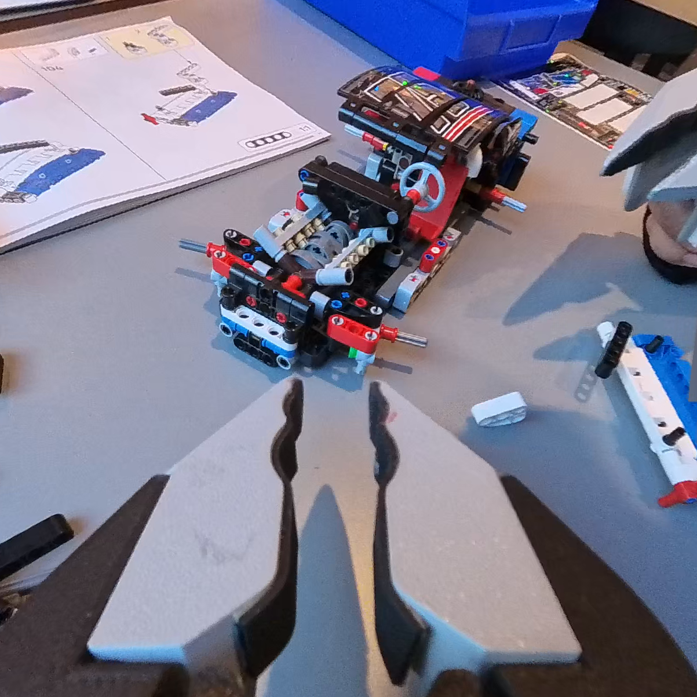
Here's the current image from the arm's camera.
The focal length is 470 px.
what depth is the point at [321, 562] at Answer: 16.0 centimetres.
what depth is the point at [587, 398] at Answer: 24.2 centimetres.
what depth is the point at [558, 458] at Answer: 21.2 centimetres.
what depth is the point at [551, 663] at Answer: 5.6 centimetres.
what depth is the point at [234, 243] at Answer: 23.1 centimetres.
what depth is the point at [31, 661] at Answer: 5.5 centimetres.
